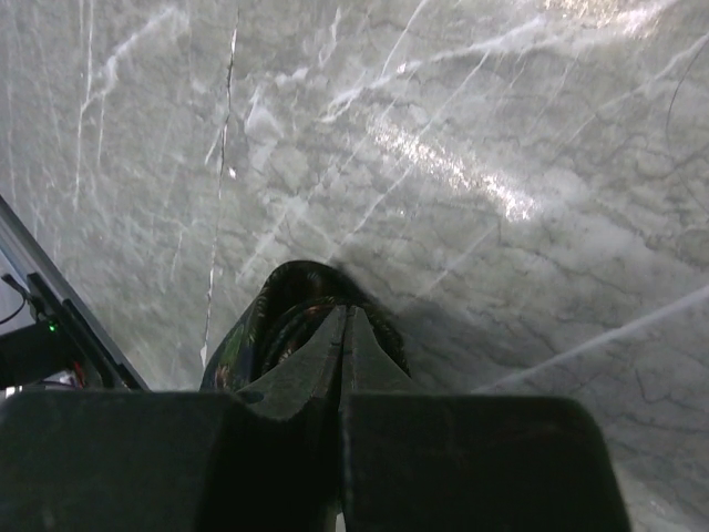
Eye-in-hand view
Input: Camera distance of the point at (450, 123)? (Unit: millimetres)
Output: Around 129 millimetres.
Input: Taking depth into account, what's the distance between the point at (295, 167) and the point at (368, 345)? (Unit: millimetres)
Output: Around 97 millimetres.
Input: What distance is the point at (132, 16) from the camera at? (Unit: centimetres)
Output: Around 22 centimetres.
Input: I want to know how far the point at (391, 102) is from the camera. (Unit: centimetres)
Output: Around 14 centimetres.
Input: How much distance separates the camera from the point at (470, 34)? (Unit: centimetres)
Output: Around 12 centimetres.
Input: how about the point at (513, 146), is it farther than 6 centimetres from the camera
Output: Yes.
